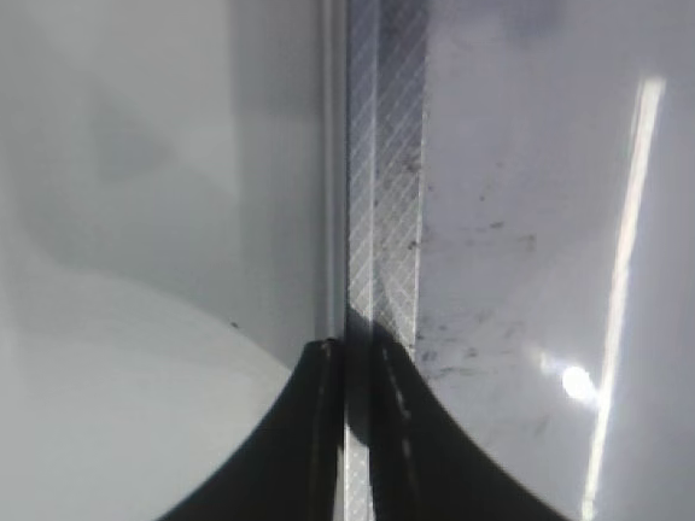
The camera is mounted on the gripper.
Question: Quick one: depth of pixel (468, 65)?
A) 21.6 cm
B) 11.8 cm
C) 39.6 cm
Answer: B) 11.8 cm

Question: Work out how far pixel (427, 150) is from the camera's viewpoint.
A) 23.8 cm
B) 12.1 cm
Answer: B) 12.1 cm

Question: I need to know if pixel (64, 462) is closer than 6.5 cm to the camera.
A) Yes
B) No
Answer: B) No

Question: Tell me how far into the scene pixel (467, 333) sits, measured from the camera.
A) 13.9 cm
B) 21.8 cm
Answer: A) 13.9 cm

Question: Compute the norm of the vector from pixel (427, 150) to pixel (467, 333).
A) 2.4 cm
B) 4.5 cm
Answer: B) 4.5 cm

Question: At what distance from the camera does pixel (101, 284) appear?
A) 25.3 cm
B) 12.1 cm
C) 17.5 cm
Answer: B) 12.1 cm

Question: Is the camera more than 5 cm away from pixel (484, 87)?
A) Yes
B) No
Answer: A) Yes

